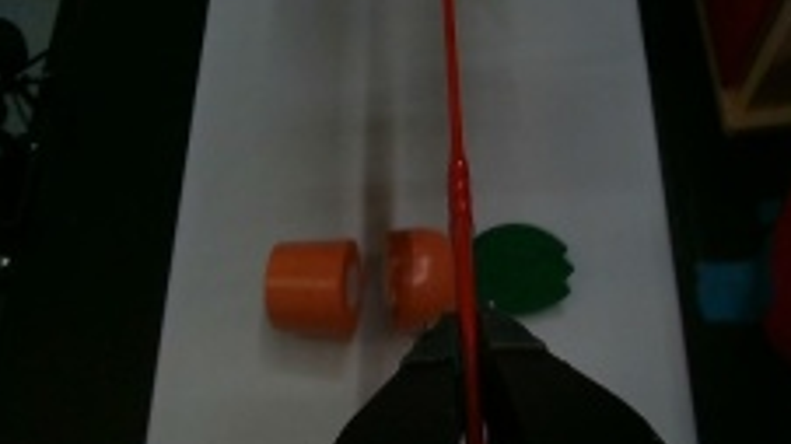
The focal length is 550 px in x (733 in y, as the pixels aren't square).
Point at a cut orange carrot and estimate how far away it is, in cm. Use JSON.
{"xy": [309, 288], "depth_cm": 24.2}
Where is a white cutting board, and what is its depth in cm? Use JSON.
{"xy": [320, 113], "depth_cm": 30.2}
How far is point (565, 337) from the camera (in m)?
0.259
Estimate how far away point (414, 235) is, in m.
0.249
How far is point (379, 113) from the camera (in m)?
0.299
